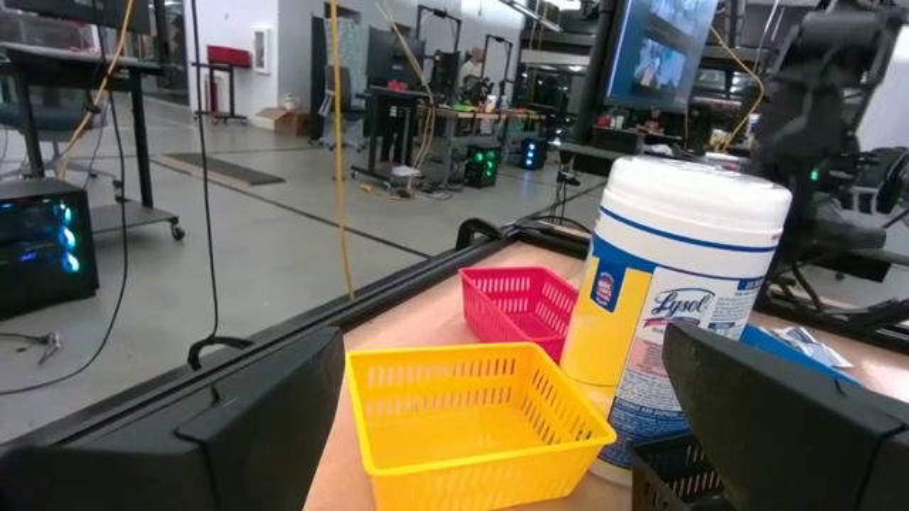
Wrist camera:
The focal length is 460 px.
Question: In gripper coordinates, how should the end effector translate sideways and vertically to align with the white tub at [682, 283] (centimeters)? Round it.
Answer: Move 11 centimeters right and 4 centimeters down.

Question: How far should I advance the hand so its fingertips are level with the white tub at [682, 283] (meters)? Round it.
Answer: Around 0.13 meters forward.

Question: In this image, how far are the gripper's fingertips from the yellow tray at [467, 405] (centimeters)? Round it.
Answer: Around 26 centimeters to the yellow tray at [467, 405].

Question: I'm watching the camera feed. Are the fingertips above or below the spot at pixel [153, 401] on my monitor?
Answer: In the photo, the fingertips are above the spot at pixel [153, 401].

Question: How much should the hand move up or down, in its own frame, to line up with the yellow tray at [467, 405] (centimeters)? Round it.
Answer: It's 17 centimeters down.

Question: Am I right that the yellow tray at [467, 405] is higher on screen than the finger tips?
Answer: No.

